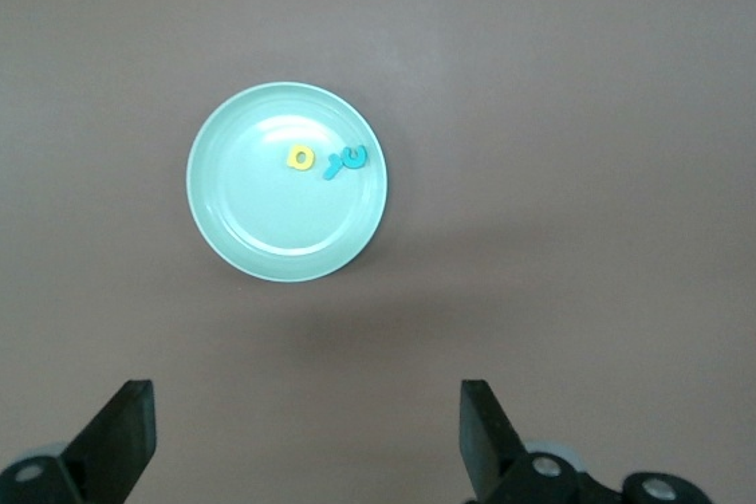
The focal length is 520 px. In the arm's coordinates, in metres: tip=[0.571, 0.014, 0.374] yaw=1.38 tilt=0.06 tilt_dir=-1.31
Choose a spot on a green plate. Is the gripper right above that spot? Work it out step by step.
Green plate: at (286, 189)
Going straight down, the gripper lands at: (352, 214)
Error right in the image ≈ -0.068 m
Error up in the image ≈ 0.026 m
Image right, in the arm's axes = (cos(yaw), sin(yaw)) = (cos(1.38), sin(1.38)) = (0.190, 0.982)
Image up, in the arm's axes = (-sin(yaw), cos(yaw)) = (-0.982, 0.190)
Move = error right · image right + error up · image up = -0.068 · (0.190, 0.982) + 0.026 · (-0.982, 0.190) = (-0.038, -0.062) m
Goal = tip + move = (0.571, 0.014) + (-0.038, -0.062) = (0.533, -0.048) m
Distance to move = √((-0.038)² + (-0.062)²) = 0.073 m
Lined up (within 0.02 m)? 0.073 ≥ 0.02, so no
